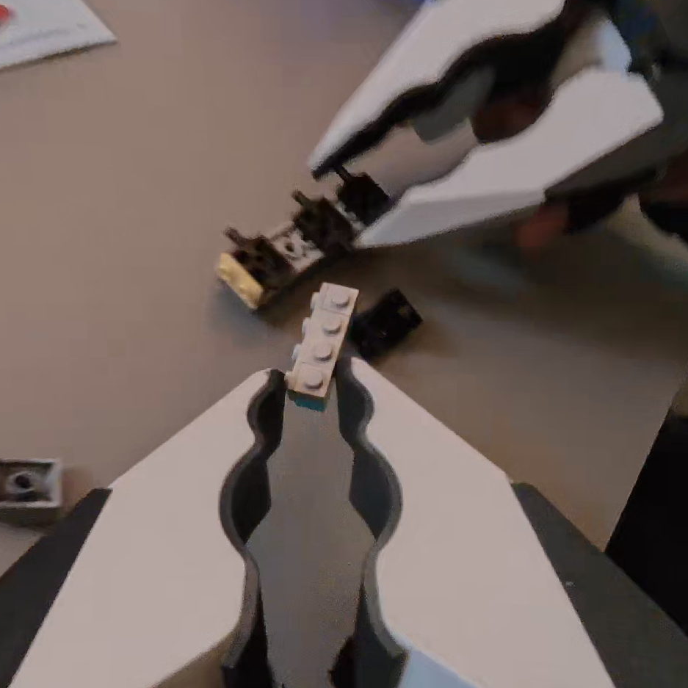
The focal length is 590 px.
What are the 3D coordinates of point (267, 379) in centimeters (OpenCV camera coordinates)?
(-1.7, 0.9, 12.5)

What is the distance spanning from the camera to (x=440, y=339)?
0.758 ft

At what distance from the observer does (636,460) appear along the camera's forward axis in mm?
247

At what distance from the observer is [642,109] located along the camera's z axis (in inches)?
8.01

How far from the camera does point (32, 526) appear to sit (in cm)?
13.6

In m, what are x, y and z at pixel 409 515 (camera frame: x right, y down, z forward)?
(0.010, 0.027, 0.087)

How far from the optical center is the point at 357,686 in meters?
0.150

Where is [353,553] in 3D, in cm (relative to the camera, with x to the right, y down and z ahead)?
(0.3, 6.4, 17.0)

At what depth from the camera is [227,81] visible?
0.248 m

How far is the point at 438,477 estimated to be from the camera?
96 millimetres

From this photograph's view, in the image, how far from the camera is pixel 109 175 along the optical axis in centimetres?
20.0

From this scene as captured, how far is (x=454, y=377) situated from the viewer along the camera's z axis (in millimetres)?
225
